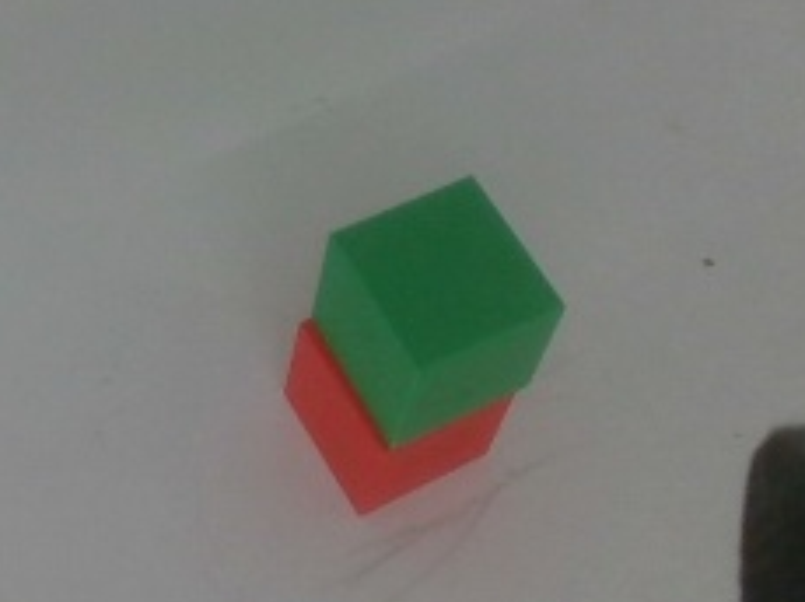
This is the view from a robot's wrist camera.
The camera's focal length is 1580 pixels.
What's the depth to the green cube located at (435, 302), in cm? I'd say 43.7 cm.
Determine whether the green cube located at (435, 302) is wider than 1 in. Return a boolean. true
